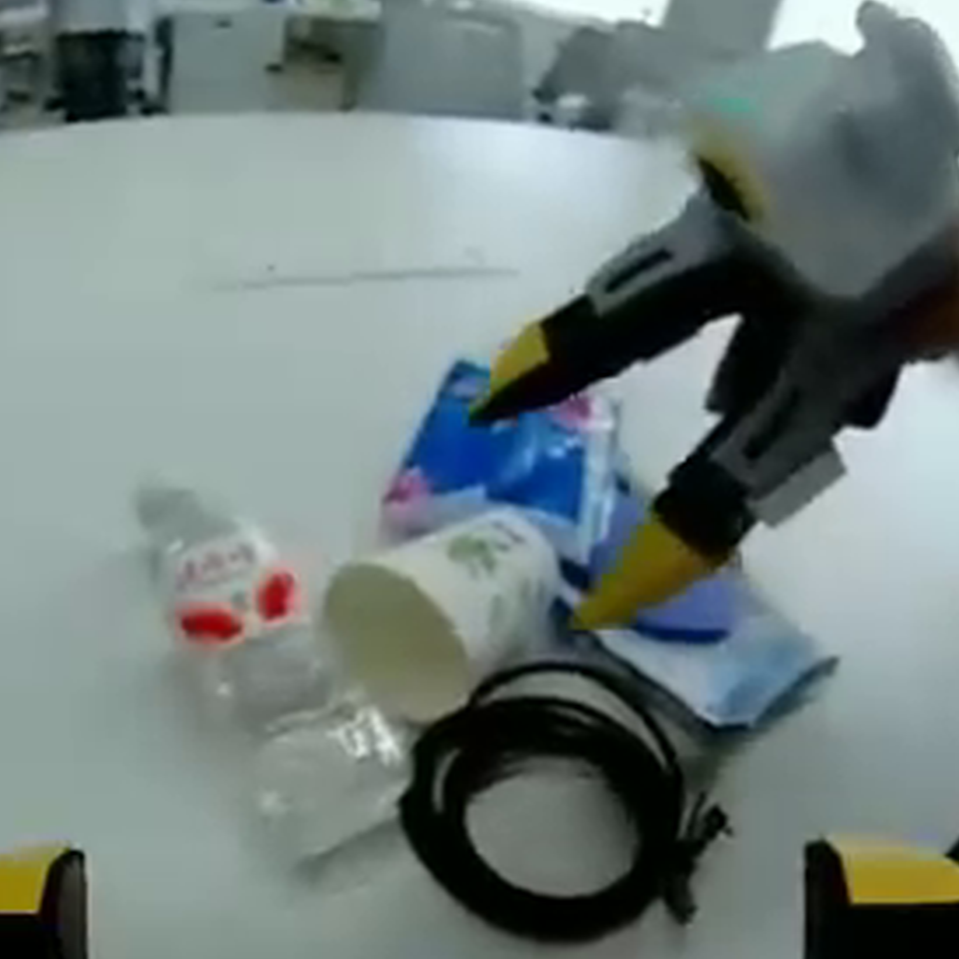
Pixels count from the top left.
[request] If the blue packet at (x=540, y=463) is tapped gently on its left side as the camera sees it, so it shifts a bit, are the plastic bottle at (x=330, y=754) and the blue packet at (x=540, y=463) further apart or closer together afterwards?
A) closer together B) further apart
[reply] B) further apart
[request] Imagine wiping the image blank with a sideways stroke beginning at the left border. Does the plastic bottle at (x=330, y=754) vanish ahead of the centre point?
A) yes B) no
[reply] A) yes
